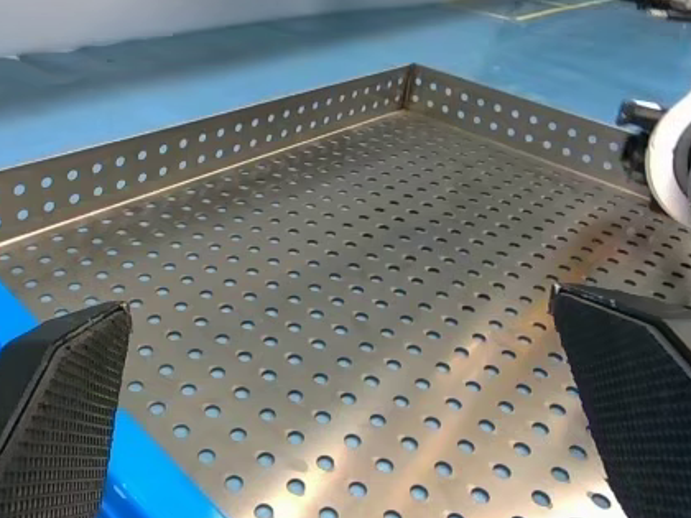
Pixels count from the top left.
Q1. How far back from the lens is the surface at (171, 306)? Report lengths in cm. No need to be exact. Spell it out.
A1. twenty-nine centimetres

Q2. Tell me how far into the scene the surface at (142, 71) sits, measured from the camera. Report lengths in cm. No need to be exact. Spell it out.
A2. fifty-six centimetres

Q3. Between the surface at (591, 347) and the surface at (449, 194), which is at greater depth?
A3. the surface at (449, 194)

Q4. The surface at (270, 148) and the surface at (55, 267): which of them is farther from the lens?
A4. the surface at (270, 148)

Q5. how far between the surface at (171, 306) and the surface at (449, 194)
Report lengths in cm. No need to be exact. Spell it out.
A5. twenty-one centimetres

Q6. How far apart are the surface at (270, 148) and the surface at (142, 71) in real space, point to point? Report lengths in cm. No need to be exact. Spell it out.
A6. twenty centimetres

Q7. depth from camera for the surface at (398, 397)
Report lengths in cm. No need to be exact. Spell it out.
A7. twenty-seven centimetres

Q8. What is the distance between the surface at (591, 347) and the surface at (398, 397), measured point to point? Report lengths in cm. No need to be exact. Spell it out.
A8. seventeen centimetres

